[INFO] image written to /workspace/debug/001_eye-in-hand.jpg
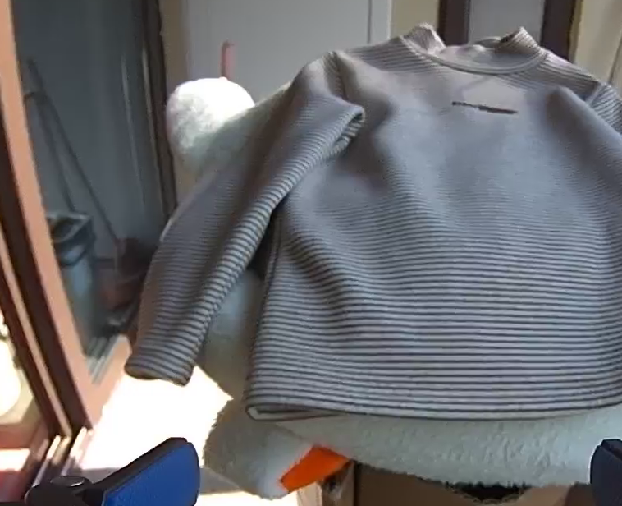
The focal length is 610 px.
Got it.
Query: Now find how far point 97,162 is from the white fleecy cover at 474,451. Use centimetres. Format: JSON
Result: {"estimate_cm": 181.9}
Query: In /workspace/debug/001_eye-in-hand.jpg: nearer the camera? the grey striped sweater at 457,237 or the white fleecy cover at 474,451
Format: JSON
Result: {"estimate": "white fleecy cover"}
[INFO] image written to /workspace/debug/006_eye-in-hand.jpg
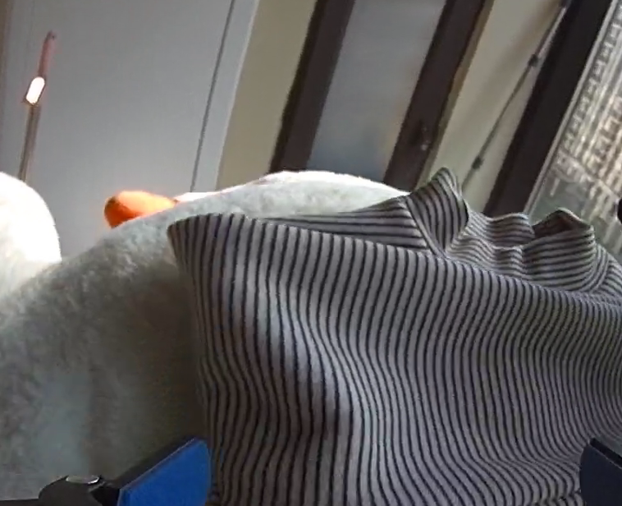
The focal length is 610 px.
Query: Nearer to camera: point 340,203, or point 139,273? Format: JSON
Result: {"estimate": "point 139,273"}
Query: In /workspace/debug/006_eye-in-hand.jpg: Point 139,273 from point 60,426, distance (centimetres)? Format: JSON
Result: {"estimate_cm": 6.9}
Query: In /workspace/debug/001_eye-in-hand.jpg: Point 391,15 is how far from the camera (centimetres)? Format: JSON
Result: {"estimate_cm": 174.7}
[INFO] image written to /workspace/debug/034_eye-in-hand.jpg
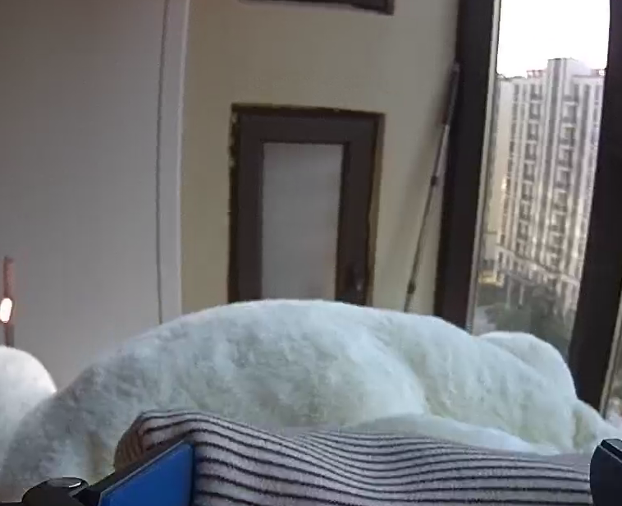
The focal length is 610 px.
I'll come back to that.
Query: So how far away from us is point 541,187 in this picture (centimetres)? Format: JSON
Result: {"estimate_cm": 153.9}
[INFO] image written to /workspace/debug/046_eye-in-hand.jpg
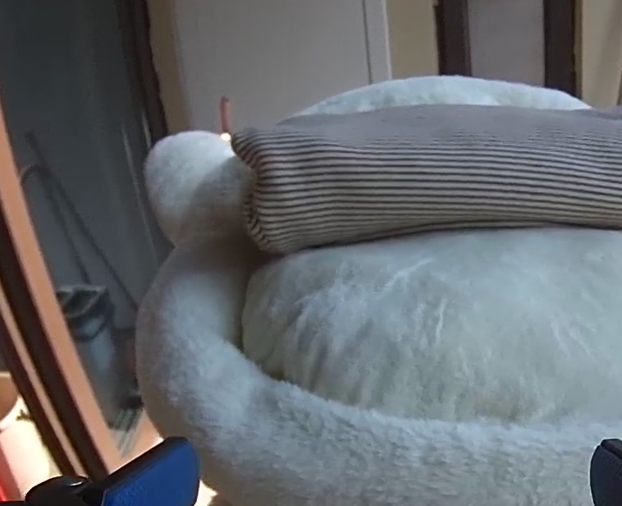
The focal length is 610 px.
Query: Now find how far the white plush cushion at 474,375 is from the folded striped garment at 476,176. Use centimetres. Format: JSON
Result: {"estimate_cm": 12.1}
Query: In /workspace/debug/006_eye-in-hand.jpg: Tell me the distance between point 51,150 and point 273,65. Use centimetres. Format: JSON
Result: {"estimate_cm": 63.4}
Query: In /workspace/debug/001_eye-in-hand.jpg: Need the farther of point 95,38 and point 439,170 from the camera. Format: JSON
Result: {"estimate": "point 95,38"}
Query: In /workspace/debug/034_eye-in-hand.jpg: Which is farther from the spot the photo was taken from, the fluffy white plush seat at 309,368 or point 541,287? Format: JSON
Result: {"estimate": "point 541,287"}
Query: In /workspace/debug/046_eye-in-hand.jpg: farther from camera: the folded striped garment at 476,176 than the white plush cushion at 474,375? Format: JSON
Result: {"estimate": true}
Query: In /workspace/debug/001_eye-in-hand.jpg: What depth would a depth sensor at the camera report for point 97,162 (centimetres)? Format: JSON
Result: {"estimate_cm": 188.8}
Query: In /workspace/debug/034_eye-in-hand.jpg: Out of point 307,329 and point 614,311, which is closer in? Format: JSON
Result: {"estimate": "point 307,329"}
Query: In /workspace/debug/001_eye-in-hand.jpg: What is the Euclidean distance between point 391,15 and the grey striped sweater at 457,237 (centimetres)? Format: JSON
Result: {"estimate_cm": 158.2}
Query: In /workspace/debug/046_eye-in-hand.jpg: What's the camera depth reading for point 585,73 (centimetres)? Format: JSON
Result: {"estimate_cm": 168.4}
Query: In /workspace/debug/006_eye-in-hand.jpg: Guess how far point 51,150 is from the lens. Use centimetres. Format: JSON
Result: {"estimate_cm": 154.2}
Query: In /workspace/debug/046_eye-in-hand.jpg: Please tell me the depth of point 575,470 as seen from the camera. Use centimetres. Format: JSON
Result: {"estimate_cm": 21.5}
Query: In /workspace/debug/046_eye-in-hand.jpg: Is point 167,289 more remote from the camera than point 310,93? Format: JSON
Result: {"estimate": false}
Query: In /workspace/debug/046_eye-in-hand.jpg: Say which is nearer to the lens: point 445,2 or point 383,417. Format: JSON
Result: {"estimate": "point 383,417"}
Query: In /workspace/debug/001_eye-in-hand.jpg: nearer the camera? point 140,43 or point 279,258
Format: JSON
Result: {"estimate": "point 279,258"}
